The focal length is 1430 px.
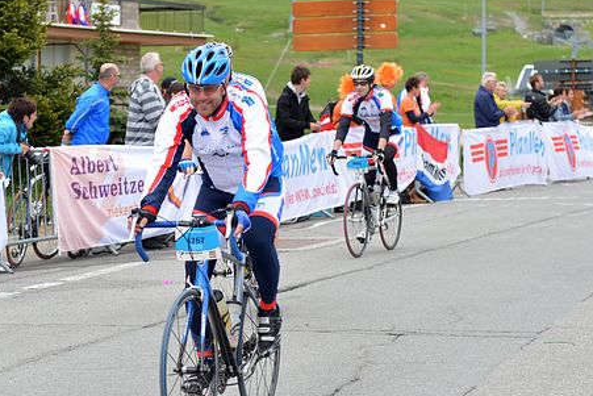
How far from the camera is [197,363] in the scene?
654 cm

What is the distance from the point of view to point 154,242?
53.5 feet

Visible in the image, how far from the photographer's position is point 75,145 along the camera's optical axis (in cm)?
1568

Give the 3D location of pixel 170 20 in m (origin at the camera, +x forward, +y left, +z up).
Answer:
(63.93, 5.61, 7.89)

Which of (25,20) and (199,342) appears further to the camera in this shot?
(25,20)

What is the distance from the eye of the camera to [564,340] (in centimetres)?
949

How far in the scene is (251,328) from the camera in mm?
7197

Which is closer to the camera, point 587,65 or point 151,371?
point 151,371

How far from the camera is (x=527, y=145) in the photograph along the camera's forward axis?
27.4m

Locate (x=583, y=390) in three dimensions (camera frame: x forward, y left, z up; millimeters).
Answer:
(7800, -1566, -1049)

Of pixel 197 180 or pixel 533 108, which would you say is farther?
pixel 533 108

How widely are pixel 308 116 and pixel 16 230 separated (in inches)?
243

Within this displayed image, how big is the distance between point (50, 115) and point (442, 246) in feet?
37.0

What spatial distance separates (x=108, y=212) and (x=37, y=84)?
449 inches

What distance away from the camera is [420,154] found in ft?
75.7

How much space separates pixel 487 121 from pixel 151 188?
19485 mm

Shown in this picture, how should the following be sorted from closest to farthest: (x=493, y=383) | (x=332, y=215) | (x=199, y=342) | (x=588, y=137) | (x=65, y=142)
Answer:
(x=199, y=342), (x=493, y=383), (x=65, y=142), (x=332, y=215), (x=588, y=137)

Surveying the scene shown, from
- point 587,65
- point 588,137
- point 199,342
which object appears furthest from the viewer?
point 587,65

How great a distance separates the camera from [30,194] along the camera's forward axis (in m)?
14.7

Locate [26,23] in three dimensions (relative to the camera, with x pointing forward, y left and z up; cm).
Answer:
(2502, 468, 303)

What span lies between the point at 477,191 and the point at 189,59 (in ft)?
62.0

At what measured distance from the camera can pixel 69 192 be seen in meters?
14.9

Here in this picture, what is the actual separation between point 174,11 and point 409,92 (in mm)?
42902
